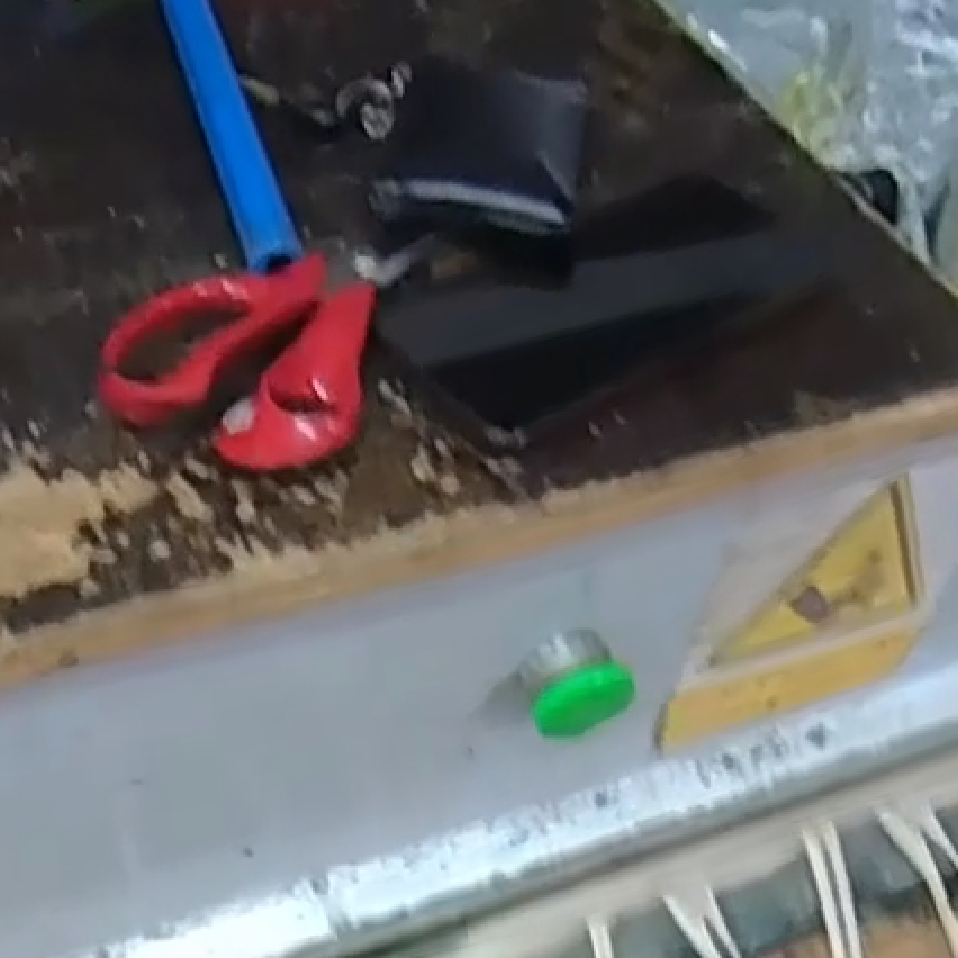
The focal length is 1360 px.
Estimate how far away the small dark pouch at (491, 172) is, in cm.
53.0
